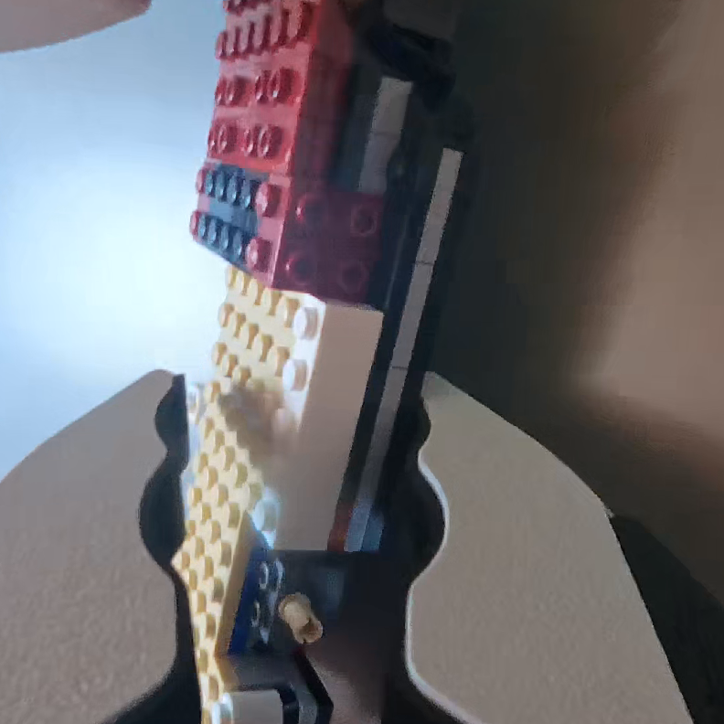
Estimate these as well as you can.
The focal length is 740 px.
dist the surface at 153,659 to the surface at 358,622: 4 in.
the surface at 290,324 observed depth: 5 in.
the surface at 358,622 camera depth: 6 in.
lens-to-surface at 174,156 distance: 8 in.
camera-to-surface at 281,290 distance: 4 in.
